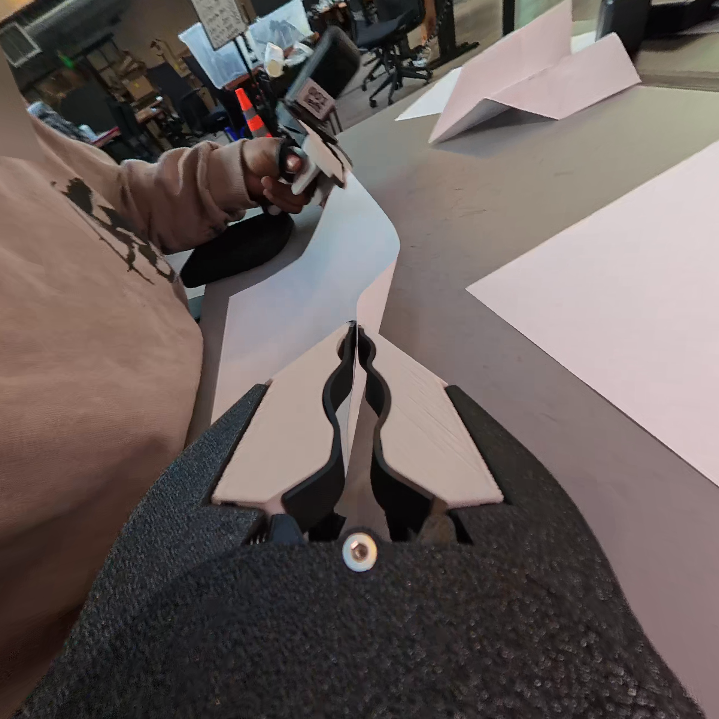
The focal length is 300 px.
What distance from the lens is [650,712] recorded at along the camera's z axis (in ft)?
0.124

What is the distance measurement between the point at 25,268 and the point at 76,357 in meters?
0.071

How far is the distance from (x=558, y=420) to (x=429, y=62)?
15.504 ft

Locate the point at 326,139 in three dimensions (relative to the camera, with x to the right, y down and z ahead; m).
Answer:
(-0.039, -0.264, 0.361)

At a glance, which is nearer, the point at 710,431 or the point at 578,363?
the point at 710,431

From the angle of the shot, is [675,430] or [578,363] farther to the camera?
[578,363]

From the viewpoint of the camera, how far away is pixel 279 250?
41.4cm

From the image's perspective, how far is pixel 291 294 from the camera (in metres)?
0.339

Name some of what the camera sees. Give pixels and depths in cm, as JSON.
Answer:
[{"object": "grey table", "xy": [486, 218], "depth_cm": 29.7}, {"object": "orange cone", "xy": [249, 112], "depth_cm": 220.2}]

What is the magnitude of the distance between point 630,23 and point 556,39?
3.13 inches

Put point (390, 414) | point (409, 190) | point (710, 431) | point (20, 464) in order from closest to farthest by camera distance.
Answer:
point (390, 414)
point (710, 431)
point (20, 464)
point (409, 190)

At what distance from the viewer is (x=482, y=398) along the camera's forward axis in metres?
0.188

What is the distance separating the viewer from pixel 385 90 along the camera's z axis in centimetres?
351.9

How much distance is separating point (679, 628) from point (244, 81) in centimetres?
314.9

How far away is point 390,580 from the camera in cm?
4.8

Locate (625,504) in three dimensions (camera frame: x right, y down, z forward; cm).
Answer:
(11.9, 6.5, 13.5)

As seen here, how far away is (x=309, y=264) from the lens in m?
0.366

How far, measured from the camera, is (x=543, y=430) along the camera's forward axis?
0.165 m
